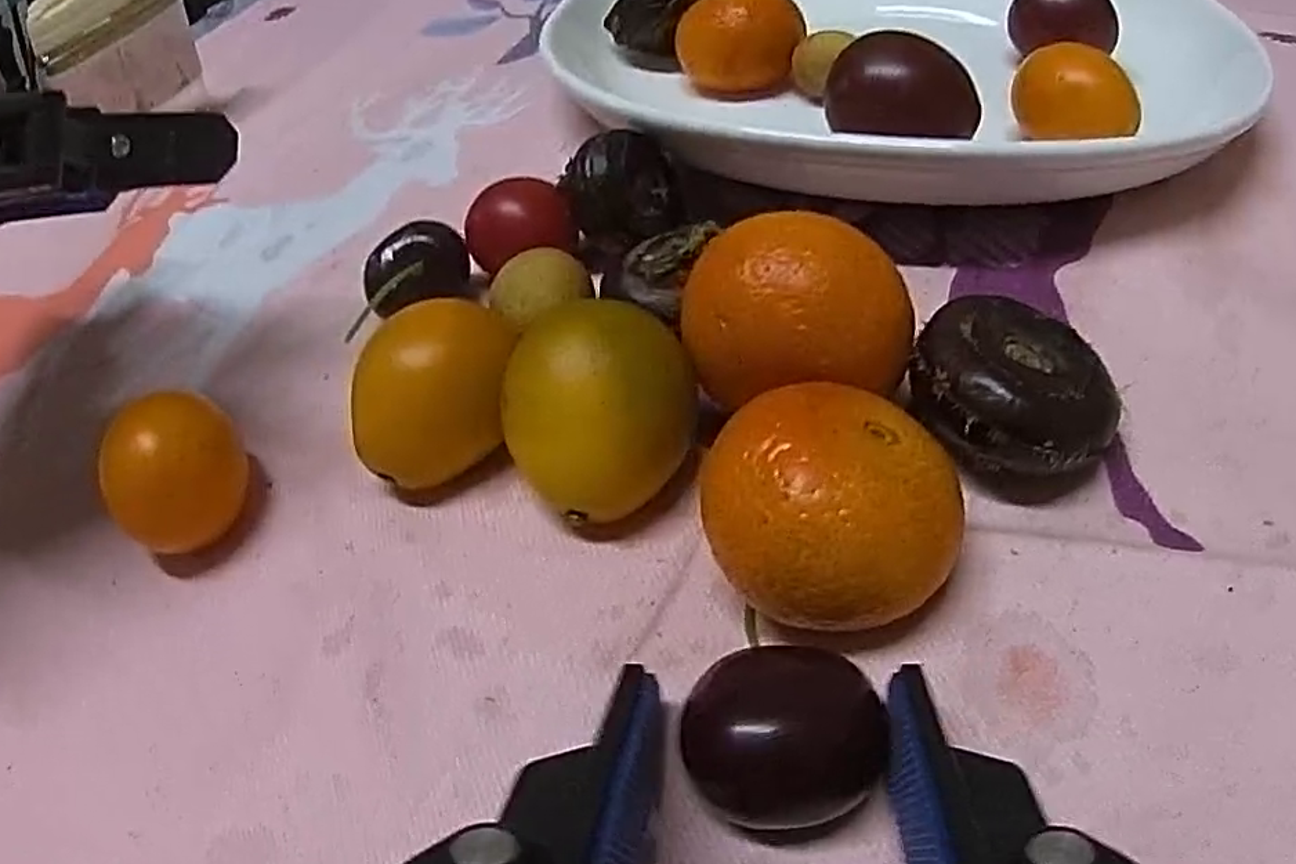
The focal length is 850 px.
Operator: will need to grip the dark plum, how wide is it
Use inches. A rough figure will do.
Robot: 1 inch
Operator: What is the direct line distance between the lone small orange @ column 173, row 472 and the cream lid @ column 115, row 20?
1) 16 inches
2) 12 inches
3) 23 inches
Robot: 2) 12 inches
Operator: How distant is the dark plum @ column 785, row 738 from the white oval dish @ column 1186, row 144?
1) 4 inches
2) 2 inches
3) 13 inches
4) 7 inches
Robot: 4) 7 inches
Operator: which of the dark plum and the white oval dish does the camera see from farther away
1) the white oval dish
2) the dark plum
Robot: 1) the white oval dish
